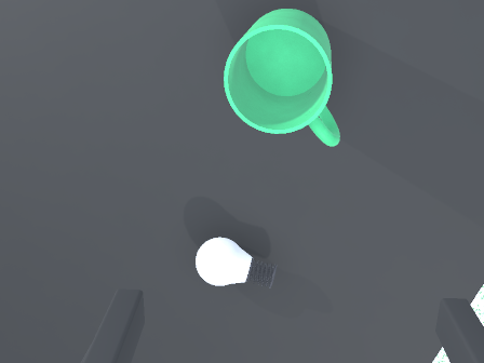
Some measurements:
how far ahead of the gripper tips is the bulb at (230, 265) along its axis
About 14.0 inches
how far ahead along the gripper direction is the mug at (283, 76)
About 15.1 inches
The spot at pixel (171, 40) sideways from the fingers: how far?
3.6 inches left
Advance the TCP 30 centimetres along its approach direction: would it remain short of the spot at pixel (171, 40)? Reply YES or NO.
YES
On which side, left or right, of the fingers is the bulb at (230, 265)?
Left
